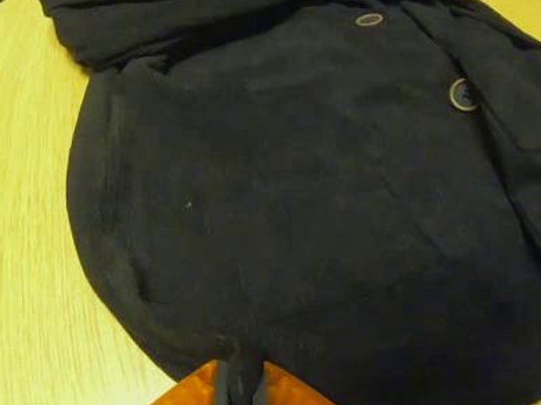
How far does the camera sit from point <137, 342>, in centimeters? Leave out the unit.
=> 14.5
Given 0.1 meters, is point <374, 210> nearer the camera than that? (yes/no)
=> No.
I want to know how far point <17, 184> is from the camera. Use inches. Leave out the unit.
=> 7.7
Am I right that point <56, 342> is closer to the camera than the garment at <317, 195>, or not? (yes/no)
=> Yes.
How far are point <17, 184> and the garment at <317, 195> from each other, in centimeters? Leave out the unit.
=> 14.8
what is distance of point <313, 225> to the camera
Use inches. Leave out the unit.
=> 7.0
